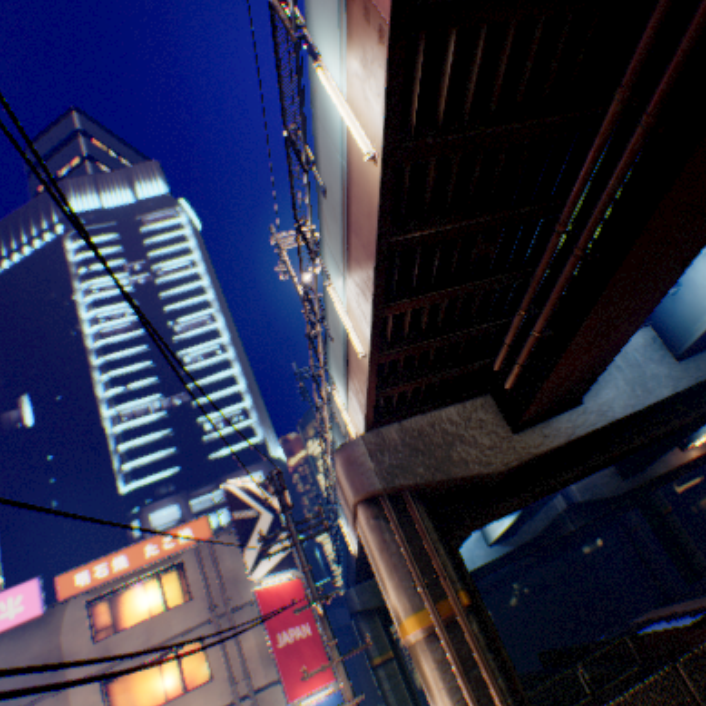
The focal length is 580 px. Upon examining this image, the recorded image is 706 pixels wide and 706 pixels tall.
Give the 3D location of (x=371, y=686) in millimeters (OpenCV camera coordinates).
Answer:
(2503, 38727, 69765)

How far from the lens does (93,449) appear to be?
56630 millimetres

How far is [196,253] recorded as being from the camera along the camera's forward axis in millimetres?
67654

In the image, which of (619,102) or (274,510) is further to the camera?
(274,510)

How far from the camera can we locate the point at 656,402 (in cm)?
1499

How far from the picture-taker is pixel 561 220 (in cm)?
894

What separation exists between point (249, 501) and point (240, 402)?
106 ft

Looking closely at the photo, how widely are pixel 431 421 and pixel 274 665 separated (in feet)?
46.8

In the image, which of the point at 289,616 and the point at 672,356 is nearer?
the point at 672,356

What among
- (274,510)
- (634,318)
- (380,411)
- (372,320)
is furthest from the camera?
(274,510)

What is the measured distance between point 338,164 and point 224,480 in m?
49.9

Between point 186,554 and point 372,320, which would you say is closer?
point 372,320

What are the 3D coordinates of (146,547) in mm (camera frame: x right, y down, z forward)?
(-8244, 7828, 25053)

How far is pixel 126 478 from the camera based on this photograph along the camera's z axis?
55.3 m

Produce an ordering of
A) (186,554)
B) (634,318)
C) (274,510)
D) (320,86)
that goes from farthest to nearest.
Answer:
(274,510)
(186,554)
(634,318)
(320,86)

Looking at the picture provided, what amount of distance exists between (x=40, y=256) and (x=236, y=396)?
93.0ft

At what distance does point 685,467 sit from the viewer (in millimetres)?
42328

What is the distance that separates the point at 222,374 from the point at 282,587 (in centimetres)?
3686

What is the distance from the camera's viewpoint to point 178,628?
23719 millimetres

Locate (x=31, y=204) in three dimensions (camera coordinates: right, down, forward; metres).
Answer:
(-36.84, -17.47, 70.93)

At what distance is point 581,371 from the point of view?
41.5 feet

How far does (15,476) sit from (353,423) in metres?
50.0

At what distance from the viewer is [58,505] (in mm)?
54204
